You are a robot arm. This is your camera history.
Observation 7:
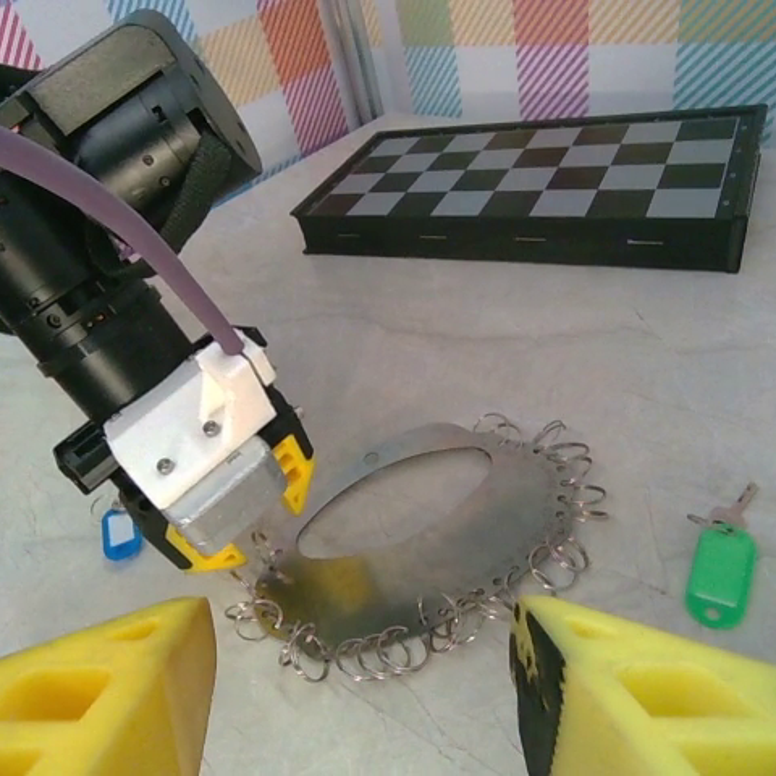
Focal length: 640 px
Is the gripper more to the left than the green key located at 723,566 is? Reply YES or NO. YES.
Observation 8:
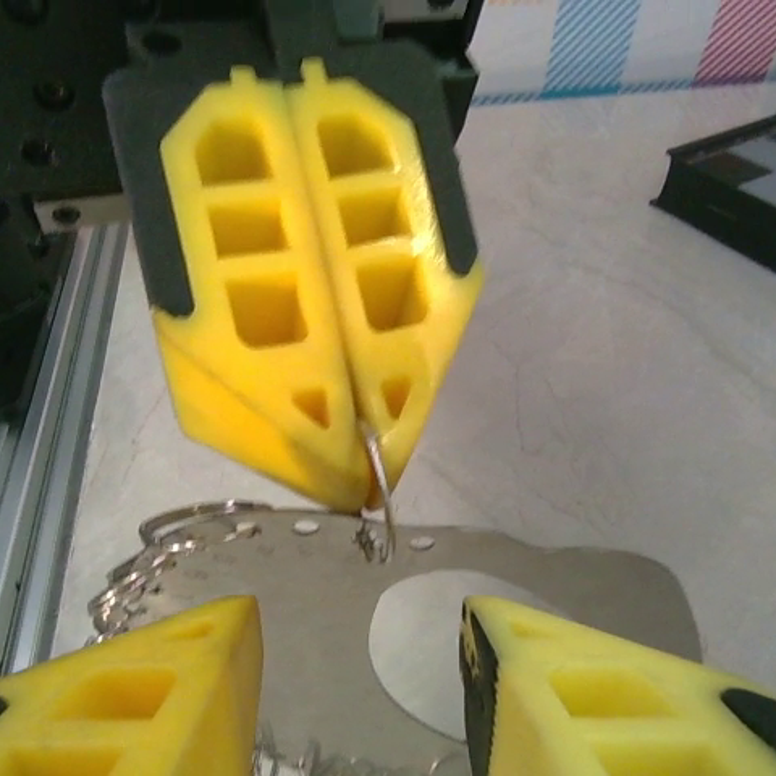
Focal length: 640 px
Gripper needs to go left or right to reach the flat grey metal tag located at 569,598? Right.
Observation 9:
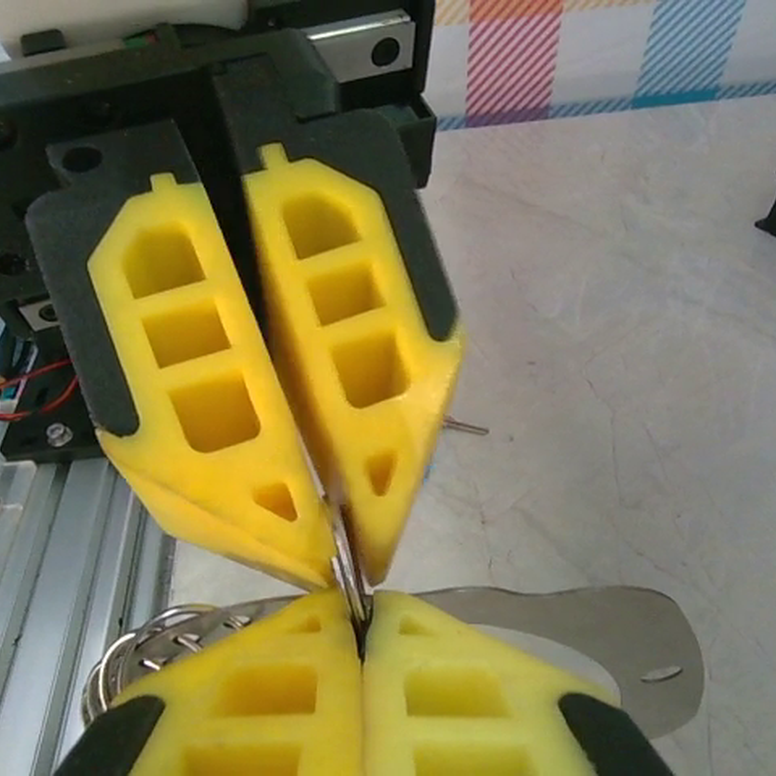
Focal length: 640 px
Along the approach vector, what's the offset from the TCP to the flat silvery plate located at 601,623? 13.2 centimeters.
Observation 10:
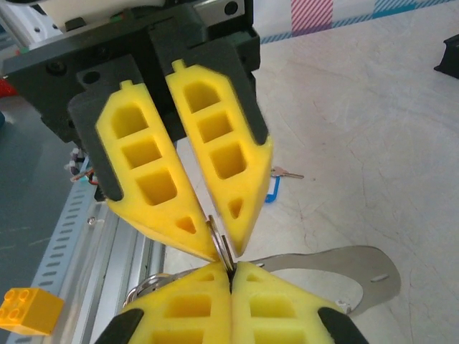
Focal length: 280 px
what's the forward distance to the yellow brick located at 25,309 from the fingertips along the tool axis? 10.0 centimeters.
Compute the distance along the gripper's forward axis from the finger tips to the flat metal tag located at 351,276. 11.5 centimeters.
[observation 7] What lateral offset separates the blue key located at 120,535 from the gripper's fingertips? Left 13.9 centimeters.
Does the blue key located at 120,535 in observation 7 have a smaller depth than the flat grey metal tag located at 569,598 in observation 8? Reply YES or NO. NO.
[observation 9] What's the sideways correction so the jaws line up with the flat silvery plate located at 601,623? Right 10.6 centimeters.
